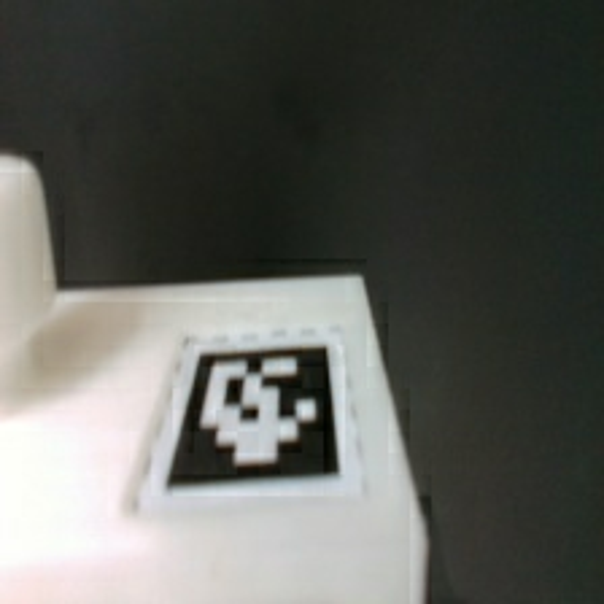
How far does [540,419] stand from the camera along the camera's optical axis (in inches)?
5.77

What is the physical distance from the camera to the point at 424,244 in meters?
0.13

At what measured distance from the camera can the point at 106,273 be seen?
0.14m

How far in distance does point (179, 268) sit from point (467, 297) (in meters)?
0.09

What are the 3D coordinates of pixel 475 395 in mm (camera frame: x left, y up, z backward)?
(-57, -19, -145)

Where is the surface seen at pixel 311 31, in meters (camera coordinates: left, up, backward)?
(-0.001, 0.042, -0.120)

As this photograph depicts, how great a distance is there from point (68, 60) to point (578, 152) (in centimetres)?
14.9

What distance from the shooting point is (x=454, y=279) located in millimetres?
136

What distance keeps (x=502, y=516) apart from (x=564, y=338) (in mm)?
42

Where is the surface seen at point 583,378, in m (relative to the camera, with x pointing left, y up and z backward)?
(-0.093, -0.015, -0.143)

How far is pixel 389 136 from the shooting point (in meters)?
0.13

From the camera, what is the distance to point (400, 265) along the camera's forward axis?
0.442 ft

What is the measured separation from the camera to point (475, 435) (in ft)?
0.48

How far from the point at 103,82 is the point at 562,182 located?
13.6 centimetres

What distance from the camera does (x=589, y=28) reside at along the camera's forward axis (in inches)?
4.71

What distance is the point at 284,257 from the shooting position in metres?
0.13

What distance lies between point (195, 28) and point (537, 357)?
122 millimetres

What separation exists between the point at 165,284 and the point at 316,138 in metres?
0.06
